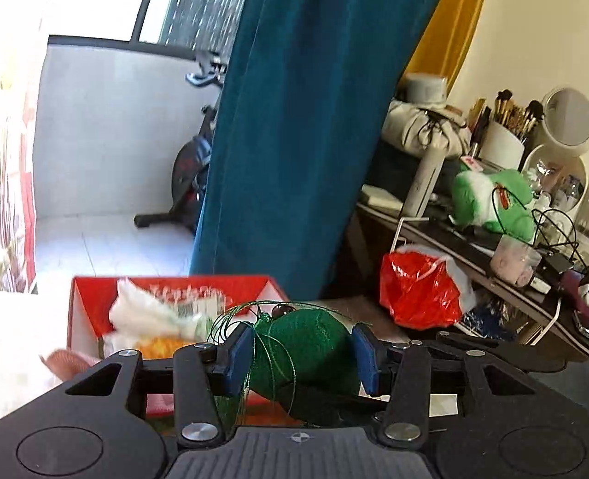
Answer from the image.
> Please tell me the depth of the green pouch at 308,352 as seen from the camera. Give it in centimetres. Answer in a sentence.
From the lens, the green pouch at 308,352 is about 14.7 centimetres away.
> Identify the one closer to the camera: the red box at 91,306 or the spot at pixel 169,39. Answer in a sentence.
Measured from the camera, the closer of the red box at 91,306 and the spot at pixel 169,39 is the red box at 91,306.
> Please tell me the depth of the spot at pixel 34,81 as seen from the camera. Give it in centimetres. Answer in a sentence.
From the viewpoint of this photo, the spot at pixel 34,81 is 67.3 centimetres away.
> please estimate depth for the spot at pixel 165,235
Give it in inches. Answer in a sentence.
The spot at pixel 165,235 appears at a camera distance of 74.1 inches.
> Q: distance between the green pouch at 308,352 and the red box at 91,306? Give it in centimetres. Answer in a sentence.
Measured in 3D, the distance from the green pouch at 308,352 to the red box at 91,306 is 39.6 centimetres.
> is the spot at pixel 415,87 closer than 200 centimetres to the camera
Yes.
